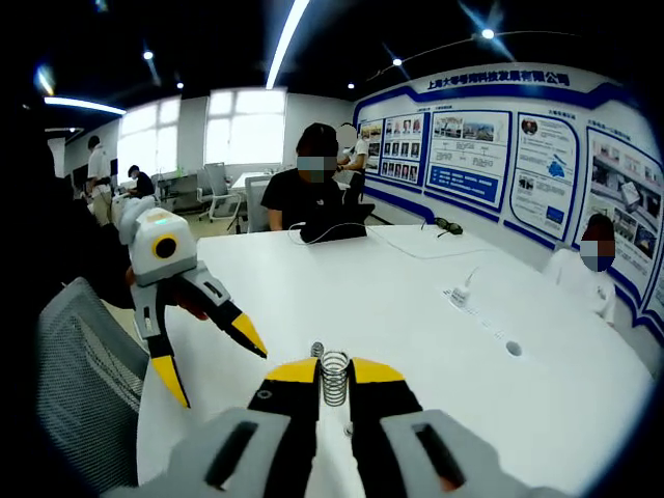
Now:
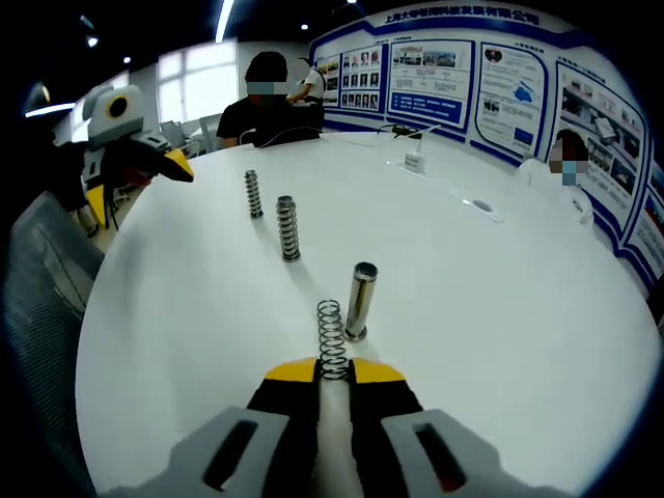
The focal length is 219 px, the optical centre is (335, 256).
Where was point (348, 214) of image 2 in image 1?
hidden
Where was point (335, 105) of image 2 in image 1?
[375, 172]
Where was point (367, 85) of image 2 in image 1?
[408, 155]
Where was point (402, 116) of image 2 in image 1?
[439, 191]
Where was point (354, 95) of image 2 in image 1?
[394, 165]
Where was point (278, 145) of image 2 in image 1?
[326, 242]
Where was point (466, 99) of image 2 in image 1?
[502, 176]
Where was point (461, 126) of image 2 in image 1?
[496, 205]
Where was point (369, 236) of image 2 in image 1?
hidden
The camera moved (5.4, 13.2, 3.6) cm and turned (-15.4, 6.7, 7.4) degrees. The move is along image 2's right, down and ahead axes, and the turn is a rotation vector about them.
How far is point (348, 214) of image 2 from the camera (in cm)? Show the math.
Same point in image 1: hidden, so can't triangulate
Depth by eye ≈ 25.7 cm
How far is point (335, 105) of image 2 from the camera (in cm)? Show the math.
Same point in image 1: (375, 172)
Lens distortion: too large to triangulate
Depth by eye ≈ 317.2 cm
